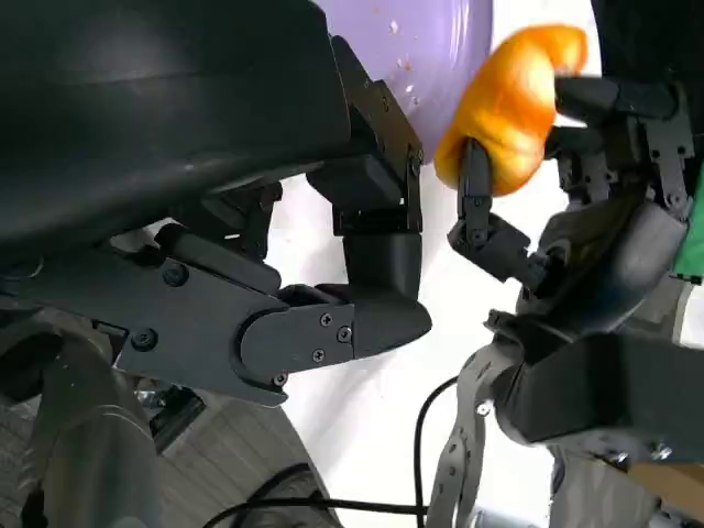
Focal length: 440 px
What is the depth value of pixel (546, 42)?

0.187 m

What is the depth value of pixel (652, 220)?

0.178 m

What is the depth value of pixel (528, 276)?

0.217 m

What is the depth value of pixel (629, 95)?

0.199 m

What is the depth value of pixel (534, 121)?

0.196 m

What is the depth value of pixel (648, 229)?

0.177 m

